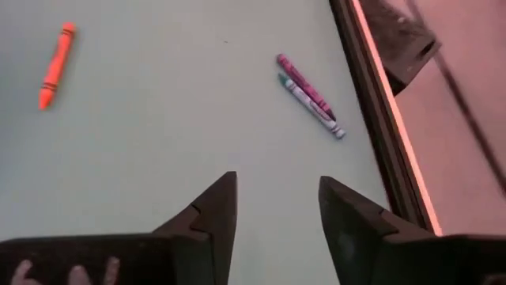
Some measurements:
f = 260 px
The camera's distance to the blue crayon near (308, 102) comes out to 0.255 m.
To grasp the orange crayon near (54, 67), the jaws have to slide left.
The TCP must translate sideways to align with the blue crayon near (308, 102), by 0.042 m to the right.
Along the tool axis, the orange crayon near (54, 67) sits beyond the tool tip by 0.137 m.
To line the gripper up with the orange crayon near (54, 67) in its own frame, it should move 0.189 m to the left and 0.040 m up.
